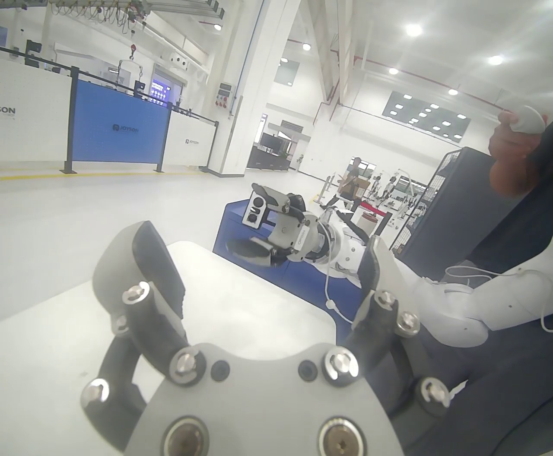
What is the depth value of the spot at pixel (187, 374) in m? Reply in plain English.
Answer:
The camera is 0.06 m from the spot at pixel (187, 374).
Tell me if the spot at pixel (284, 126) is farther away than the spot at pixel (209, 105).
Answer:
yes
Compared with the spot at pixel (430, 35), is the spot at pixel (184, 213) closer to the camera?
Answer:
yes
